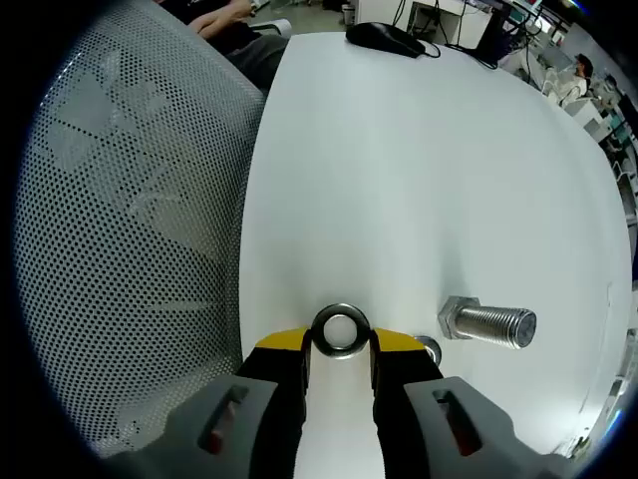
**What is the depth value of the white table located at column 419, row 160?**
14.5 centimeters

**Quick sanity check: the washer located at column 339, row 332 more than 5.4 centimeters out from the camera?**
yes

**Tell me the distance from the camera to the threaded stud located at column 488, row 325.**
8.2 centimeters

